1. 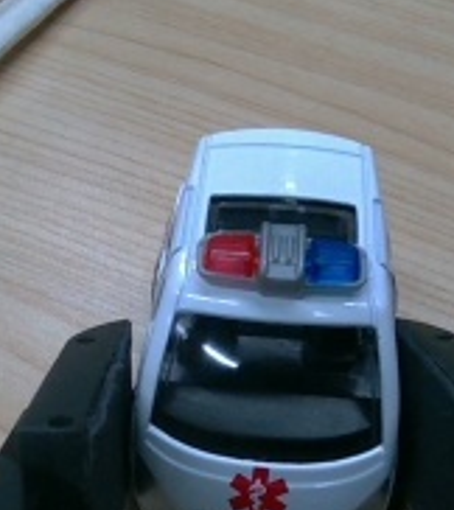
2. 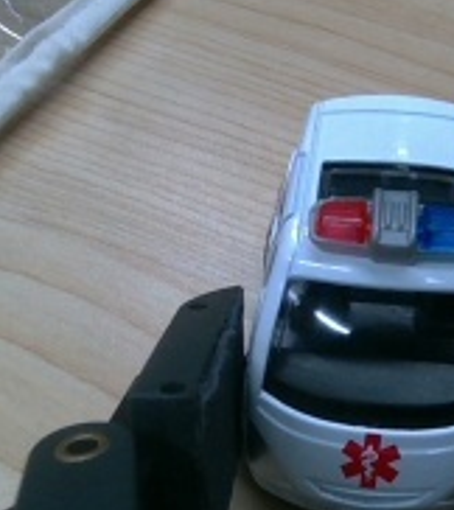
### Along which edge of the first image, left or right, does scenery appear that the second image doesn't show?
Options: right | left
right

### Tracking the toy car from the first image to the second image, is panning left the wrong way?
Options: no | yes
yes

